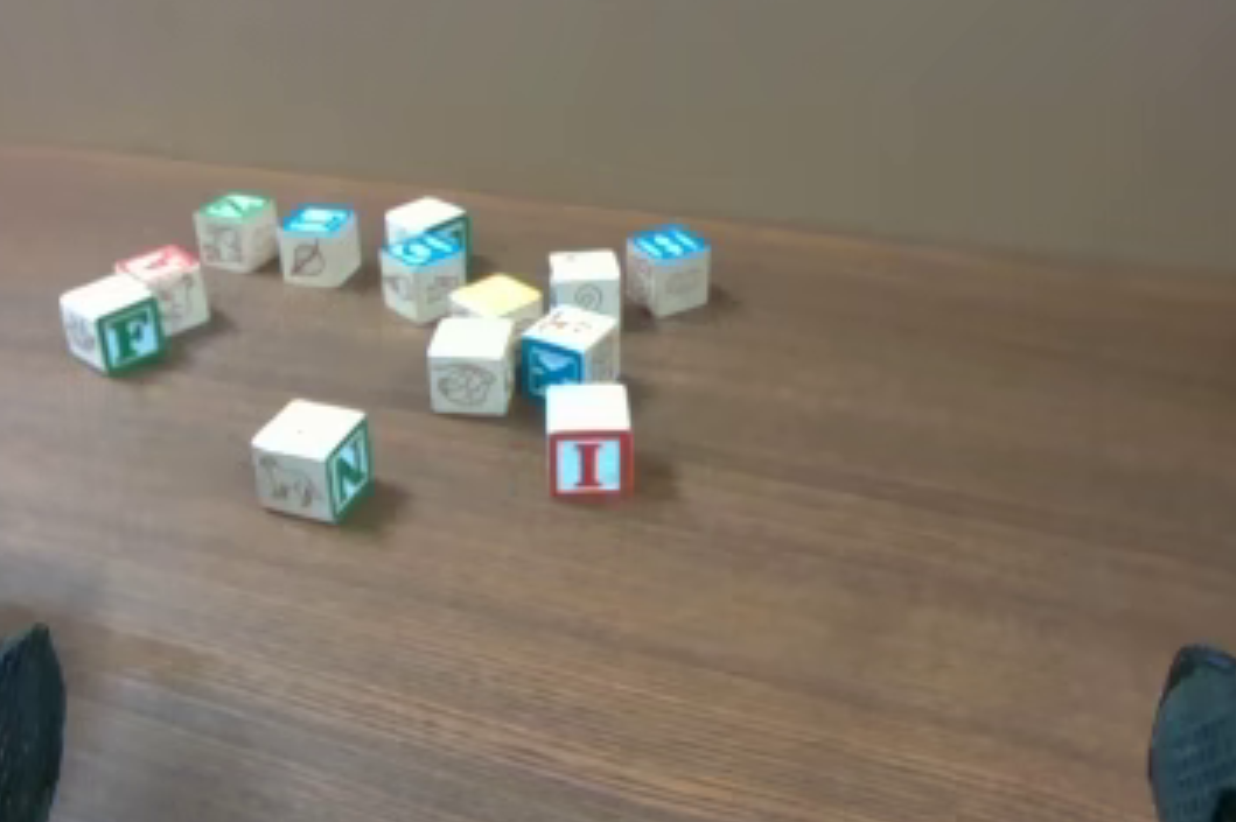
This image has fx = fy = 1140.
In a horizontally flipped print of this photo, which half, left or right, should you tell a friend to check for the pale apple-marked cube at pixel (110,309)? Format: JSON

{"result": "right"}

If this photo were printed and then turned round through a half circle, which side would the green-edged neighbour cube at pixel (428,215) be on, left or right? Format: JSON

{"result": "right"}

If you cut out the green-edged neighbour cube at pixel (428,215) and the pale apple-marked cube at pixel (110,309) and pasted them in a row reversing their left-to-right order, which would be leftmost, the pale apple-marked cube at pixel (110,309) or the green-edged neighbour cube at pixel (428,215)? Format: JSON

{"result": "the green-edged neighbour cube"}

